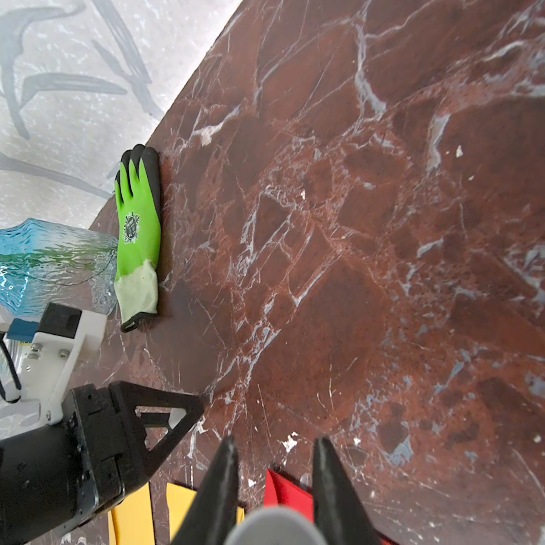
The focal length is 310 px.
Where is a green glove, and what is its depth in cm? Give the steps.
Pixel: (136, 188)
Edges: (137, 325), (138, 144)
Apparent size = √((138 - 137)² + (325 - 144)²) = 181 px
Actual size ≈ 23.4 cm
Distance from the camera = focal length × actual size / apparent size = 310 × 23.4 / 181 = 40.1 cm
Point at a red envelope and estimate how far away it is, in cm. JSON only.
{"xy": [284, 492], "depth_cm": 20.6}
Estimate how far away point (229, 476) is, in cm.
7.6
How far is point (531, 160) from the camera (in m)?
0.14
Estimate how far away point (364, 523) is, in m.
0.06
